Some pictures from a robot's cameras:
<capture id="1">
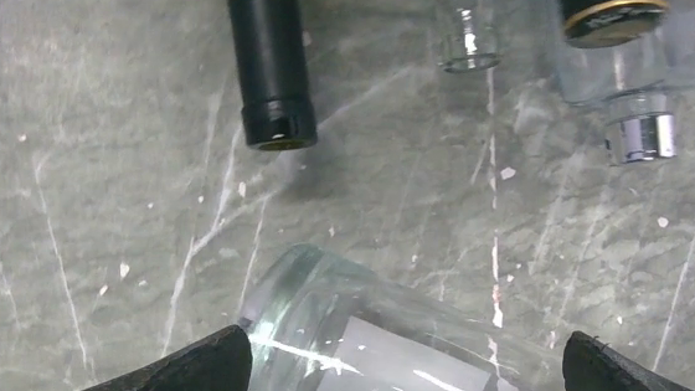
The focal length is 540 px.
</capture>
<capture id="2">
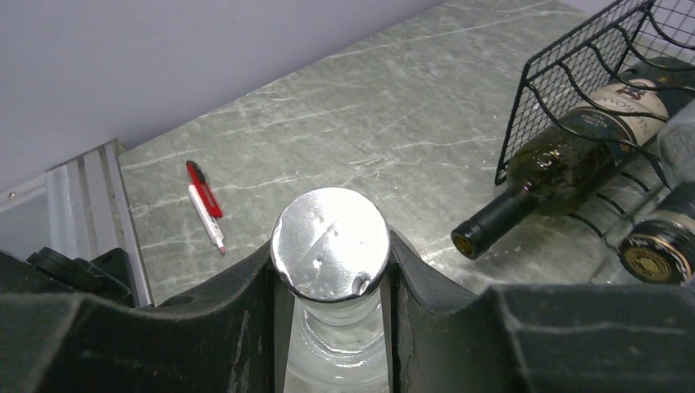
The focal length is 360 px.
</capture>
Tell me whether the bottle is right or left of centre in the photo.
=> Right
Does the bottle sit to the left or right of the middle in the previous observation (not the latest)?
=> Right
